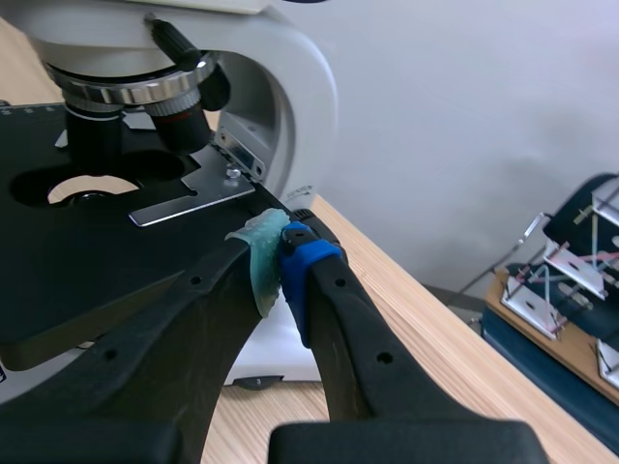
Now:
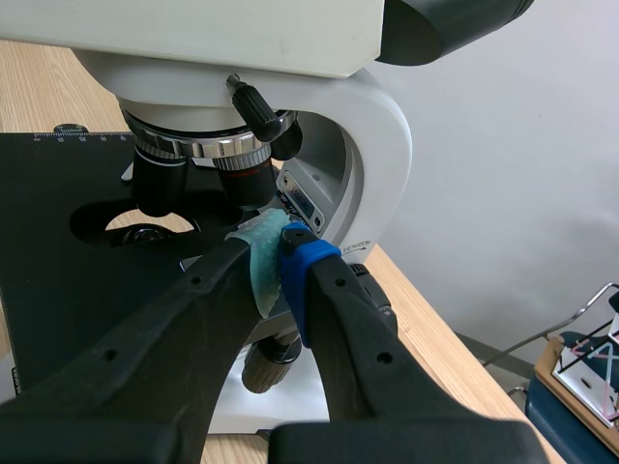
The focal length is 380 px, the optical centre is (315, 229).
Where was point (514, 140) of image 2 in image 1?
[443, 91]
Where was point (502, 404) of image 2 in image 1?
[457, 327]
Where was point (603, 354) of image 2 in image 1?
[541, 277]
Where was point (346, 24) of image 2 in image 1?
out of view
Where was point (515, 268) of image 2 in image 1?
[460, 213]
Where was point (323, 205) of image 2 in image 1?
[261, 153]
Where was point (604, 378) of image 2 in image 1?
[543, 298]
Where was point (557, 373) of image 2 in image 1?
[505, 301]
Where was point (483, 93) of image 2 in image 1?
[409, 47]
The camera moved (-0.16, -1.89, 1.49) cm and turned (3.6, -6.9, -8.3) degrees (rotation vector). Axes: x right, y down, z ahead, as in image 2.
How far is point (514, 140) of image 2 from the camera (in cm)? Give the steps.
In image 1: (443, 91)
Lens distortion: small
Without the rotation = (443, 91) rotated by (-3.6, 6.9, 8.3) degrees = (511, 135)
Disparity in y = 135 - 140 = -5 px, too small to triangulate
Depth by eye ≈ 97.4 cm
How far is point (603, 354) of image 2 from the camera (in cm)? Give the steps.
In image 1: (541, 277)
Lens distortion: small
Without the rotation = (541, 277) rotated by (-3.6, 6.9, 8.3) degrees = (599, 346)
Disparity in y = 346 - 354 = -8 px, too small to triangulate
Depth by eye ≈ 90.7 cm
